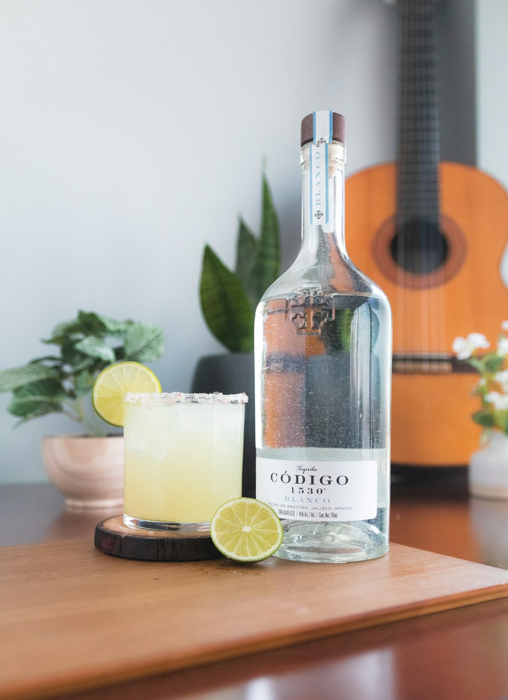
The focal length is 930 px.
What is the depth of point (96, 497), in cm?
84.2
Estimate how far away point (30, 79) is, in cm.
98.1
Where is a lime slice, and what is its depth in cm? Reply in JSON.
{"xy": [246, 530], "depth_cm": 60.3}
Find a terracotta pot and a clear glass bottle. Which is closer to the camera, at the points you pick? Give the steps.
Terracotta pot: pixel (86, 470), depth ≈ 82.4 cm
Clear glass bottle: pixel (324, 381), depth ≈ 64.3 cm
Compare the depths: 64.3 < 82.4
Answer: clear glass bottle
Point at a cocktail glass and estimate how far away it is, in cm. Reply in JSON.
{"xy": [181, 458], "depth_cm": 64.1}
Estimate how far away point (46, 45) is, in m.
0.991
